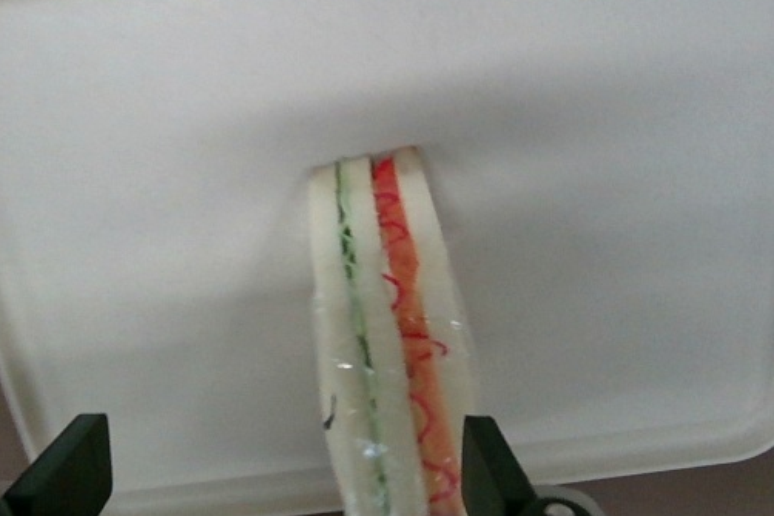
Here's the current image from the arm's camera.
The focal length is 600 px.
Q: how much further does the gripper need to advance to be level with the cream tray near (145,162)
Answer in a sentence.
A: Ignoring sideways offset, the cream tray near (145,162) is ahead of the fingertips along the gripper's axis by 10.0 cm.
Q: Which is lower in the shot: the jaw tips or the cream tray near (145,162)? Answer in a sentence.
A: In the shot, the jaw tips appear lower than the cream tray near (145,162).
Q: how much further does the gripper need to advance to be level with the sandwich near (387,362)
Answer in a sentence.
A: Ignoring sideways offset, the sandwich near (387,362) is ahead of the fingertips along the gripper's axis by 2.3 cm.
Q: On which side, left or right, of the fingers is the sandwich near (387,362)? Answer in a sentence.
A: To reach the sandwich near (387,362), the hand has to go right.
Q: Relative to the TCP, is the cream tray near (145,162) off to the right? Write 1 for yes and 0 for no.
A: 0
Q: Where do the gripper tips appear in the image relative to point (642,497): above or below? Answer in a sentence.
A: The gripper tips appear above point (642,497) in the image.
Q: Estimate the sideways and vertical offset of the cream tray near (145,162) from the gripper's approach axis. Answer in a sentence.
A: The sideways and vertical offset from the gripper's axis to the cream tray near (145,162) is 6.7 cm to the left and 6.6 cm up.
